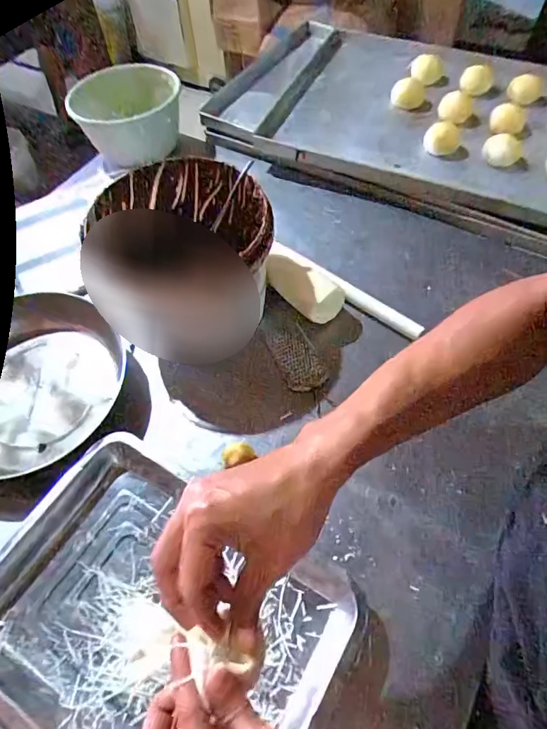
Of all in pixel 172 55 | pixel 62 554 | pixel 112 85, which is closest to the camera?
pixel 62 554

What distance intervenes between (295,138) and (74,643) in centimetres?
87.8

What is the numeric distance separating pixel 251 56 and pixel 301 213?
2028 millimetres

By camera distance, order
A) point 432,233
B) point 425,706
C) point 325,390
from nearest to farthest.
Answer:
point 425,706 → point 325,390 → point 432,233

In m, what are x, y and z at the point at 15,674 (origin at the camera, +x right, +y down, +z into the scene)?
(-0.244, 0.294, 0.423)

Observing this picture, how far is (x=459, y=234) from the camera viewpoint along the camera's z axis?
0.730 meters

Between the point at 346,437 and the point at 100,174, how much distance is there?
28.89 inches

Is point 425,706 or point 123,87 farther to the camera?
point 123,87

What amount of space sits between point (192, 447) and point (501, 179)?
68.2cm

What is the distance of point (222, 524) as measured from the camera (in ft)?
0.859

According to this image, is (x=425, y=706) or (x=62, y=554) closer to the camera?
(x=425, y=706)

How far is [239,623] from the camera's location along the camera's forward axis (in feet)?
0.915

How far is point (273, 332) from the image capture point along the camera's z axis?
0.623 meters

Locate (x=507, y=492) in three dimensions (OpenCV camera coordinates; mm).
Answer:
(265, 145, 505)

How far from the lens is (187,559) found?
258mm

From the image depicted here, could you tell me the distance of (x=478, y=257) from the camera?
2.344ft

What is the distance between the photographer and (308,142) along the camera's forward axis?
88.9 centimetres

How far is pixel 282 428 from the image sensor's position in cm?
56.6

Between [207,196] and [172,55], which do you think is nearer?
[207,196]

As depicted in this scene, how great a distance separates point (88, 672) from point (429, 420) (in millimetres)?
400

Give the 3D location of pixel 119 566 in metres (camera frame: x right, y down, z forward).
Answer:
(-0.166, 0.218, 0.480)

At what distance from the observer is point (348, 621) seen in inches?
16.68

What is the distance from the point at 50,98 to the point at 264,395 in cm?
246.7
